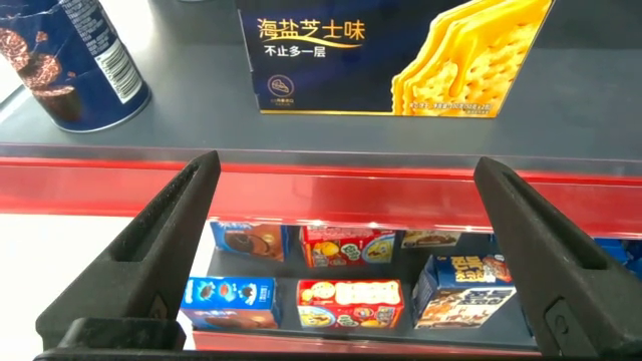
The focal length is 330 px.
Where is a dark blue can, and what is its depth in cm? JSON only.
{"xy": [86, 60], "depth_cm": 17.8}
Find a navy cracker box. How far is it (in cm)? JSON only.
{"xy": [390, 55], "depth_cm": 17.7}
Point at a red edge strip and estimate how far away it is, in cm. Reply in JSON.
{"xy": [331, 186], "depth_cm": 18.8}
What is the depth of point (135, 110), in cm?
21.3
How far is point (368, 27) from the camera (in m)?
0.166
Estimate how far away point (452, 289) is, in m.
0.384
